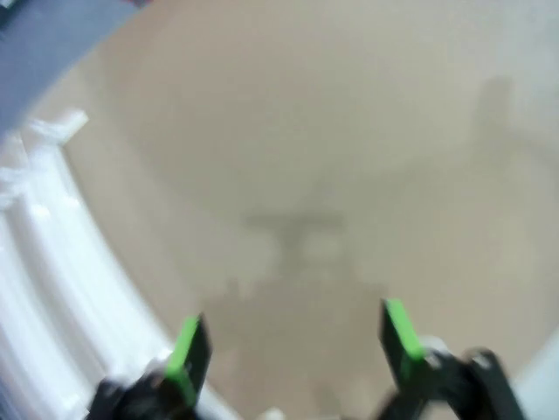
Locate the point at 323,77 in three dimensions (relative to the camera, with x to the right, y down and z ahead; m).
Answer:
(0.040, -0.127, 0.274)

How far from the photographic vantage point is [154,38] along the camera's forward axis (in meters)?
0.289

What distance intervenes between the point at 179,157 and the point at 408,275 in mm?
228

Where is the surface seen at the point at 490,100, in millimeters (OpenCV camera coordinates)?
(219, -120, 265)

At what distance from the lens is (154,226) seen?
270mm

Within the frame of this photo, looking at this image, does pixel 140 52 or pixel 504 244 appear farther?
pixel 140 52

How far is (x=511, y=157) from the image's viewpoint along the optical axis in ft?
0.852

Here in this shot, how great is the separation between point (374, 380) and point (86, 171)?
34.1cm

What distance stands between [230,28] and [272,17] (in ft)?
0.146

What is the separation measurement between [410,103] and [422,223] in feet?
0.367

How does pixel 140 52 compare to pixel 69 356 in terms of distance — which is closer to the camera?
pixel 69 356

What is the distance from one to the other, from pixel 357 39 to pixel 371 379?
0.322 m

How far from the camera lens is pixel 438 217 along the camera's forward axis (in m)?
0.260

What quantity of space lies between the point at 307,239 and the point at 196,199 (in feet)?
0.334

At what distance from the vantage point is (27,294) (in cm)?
26.3

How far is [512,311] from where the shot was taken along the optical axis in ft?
0.819

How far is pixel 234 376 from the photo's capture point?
10.07 inches

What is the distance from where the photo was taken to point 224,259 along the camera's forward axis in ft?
0.868

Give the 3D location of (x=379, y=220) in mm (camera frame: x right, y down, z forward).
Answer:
(85, 4, 262)

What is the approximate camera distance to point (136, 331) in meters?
0.253
